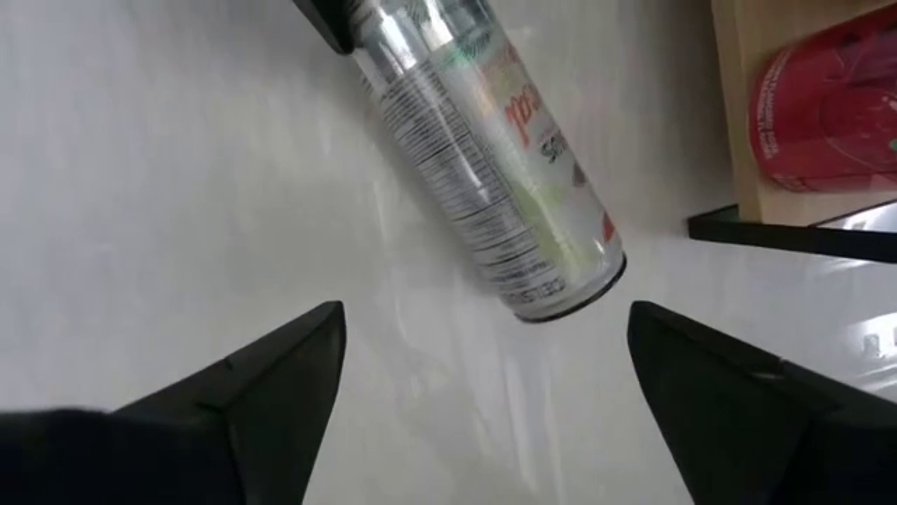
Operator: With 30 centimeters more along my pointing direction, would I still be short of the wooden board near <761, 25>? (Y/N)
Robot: N
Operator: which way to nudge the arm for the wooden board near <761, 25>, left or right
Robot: right
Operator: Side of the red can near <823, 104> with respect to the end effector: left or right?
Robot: right
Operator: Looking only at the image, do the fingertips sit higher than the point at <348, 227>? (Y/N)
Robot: N
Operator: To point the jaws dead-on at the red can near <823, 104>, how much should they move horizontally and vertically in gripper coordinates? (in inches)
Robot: 4.8 inches to the right, then 1.9 inches up
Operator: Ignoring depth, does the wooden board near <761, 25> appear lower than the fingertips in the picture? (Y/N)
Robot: N
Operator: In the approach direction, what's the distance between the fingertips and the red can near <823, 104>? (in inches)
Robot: 2.9 inches
